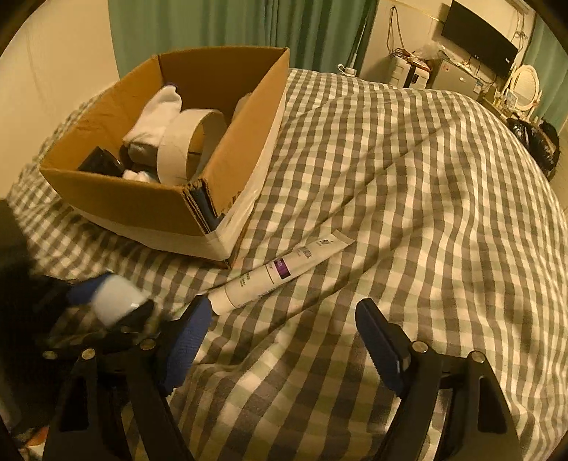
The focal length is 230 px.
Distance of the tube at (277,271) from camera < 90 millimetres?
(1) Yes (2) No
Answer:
(2) No
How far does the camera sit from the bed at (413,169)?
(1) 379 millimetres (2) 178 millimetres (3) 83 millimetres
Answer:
(2) 178 millimetres
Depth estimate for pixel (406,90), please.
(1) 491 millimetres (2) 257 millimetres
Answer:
(2) 257 millimetres
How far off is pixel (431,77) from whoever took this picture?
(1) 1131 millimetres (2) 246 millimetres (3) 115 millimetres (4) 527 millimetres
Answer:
(1) 1131 millimetres
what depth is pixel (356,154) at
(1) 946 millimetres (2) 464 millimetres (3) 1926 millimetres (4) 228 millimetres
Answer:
(4) 228 millimetres
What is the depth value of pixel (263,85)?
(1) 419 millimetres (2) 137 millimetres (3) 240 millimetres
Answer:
(2) 137 millimetres
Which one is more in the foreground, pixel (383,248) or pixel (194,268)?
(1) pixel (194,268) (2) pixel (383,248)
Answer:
(2) pixel (383,248)
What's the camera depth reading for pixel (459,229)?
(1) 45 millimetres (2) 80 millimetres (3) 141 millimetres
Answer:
(3) 141 millimetres
